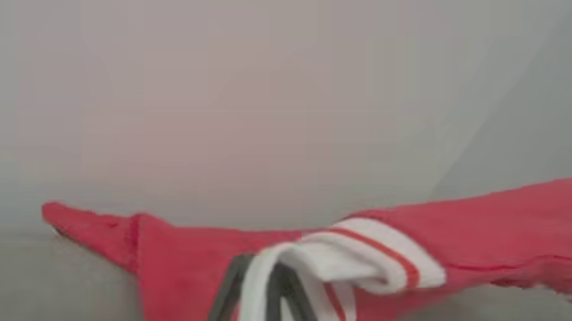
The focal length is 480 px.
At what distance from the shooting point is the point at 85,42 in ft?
1.16

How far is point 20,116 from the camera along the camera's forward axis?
364 mm

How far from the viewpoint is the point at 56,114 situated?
0.38 meters

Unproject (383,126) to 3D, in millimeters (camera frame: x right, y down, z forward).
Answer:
(105, -36, 538)

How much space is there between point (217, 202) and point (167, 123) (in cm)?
11.6

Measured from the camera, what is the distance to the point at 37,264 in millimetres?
293

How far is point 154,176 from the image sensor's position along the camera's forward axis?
451 mm

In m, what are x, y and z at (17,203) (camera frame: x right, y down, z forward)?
(-0.231, 0.037, 0.407)

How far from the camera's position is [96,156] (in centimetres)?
41.4

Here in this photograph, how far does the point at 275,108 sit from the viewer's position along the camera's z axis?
0.46 metres

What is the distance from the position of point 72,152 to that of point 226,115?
5.36 inches

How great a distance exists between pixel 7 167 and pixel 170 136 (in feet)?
0.44

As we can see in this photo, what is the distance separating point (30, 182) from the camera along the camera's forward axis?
1.313 feet

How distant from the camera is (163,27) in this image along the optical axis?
0.37m

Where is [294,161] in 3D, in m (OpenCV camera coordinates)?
(0.007, 0.002, 0.516)
